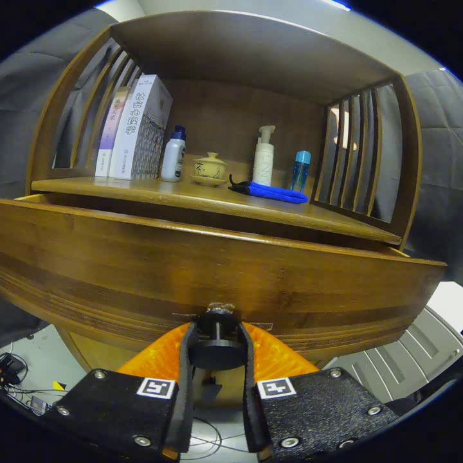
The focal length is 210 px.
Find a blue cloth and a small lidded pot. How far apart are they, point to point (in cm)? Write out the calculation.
Blue cloth: pixel (269, 191), depth ≈ 37.8 cm
Small lidded pot: pixel (209, 168), depth ≈ 40.3 cm
Gap in the image plane ≈ 12.7 cm
Depth gap = 40.3 − 37.8 = 2.5 cm
Straight-line distance = √(gap in the image plane² + depth gap²) = √(12.7² + 2.5²) = 12.9 cm
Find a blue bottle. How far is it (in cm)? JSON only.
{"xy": [301, 170], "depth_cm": 43.2}
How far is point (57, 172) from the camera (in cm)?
24.0
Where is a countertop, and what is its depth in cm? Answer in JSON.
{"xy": [211, 200], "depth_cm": 22.0}
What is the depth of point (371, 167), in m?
0.294
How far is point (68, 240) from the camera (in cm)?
12.7
